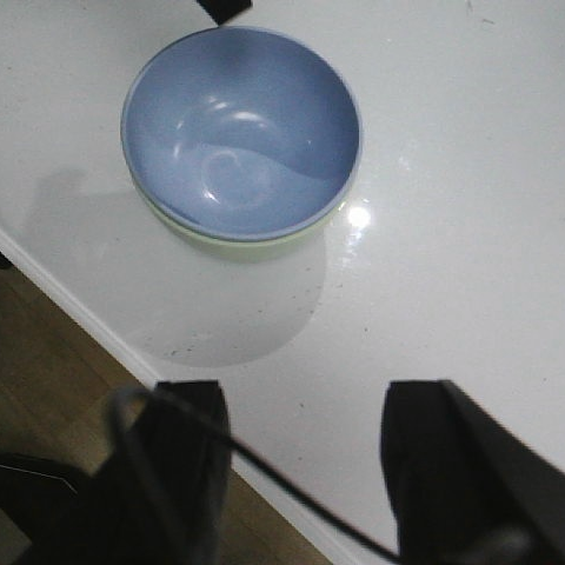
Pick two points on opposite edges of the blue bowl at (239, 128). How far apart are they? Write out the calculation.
Actual size ≈ 13.3 cm
Edges: (121, 134), (358, 134)
Apparent size = 358 - 121 = 237 px
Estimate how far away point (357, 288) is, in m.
0.369
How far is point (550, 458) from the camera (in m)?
0.330
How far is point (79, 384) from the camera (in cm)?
109.2
